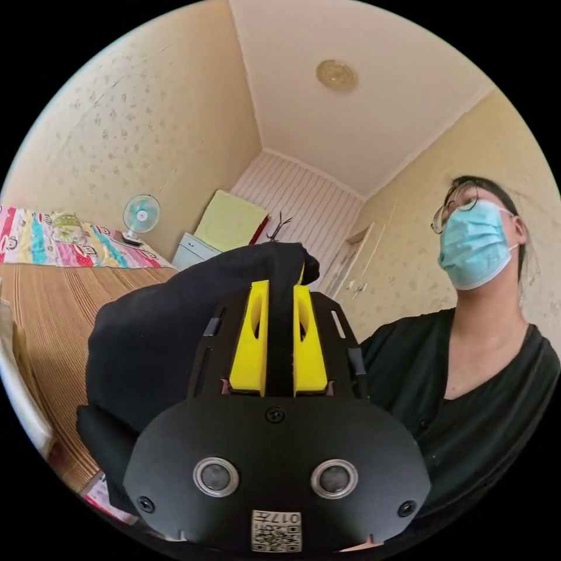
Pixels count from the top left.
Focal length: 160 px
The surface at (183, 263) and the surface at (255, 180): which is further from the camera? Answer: The surface at (255, 180)
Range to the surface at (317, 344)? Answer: 8 centimetres
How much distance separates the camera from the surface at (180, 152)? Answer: 127 centimetres
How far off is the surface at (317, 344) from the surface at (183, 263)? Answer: 256 centimetres
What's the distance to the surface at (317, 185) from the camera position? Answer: 251 centimetres
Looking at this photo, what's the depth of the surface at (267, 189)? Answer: 251 centimetres
